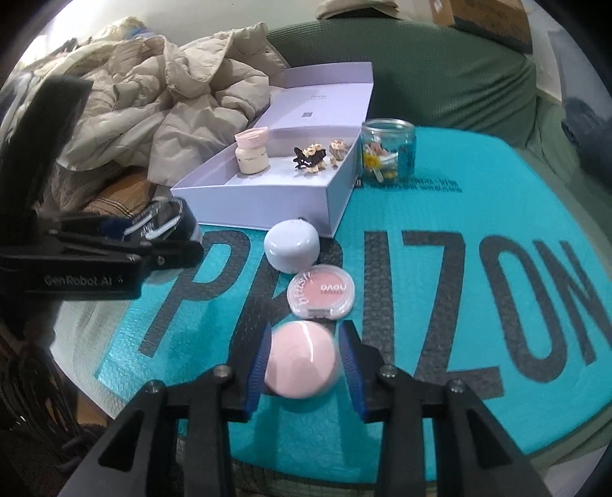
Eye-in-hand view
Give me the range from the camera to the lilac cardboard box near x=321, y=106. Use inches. 15.2 inches.
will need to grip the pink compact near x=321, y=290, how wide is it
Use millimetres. 55 millimetres.
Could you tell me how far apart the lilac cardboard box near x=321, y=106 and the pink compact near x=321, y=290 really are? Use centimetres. 38.7 centimetres.
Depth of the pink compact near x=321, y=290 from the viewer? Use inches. 7.5 inches.
